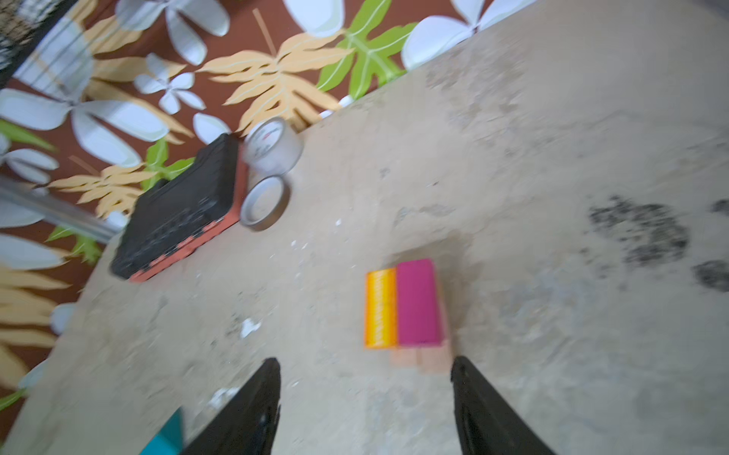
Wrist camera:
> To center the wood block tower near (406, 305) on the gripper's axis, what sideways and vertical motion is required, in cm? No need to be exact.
Right by 3 cm; down by 5 cm.
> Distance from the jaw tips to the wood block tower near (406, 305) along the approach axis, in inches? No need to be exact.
Roughly 3 in.
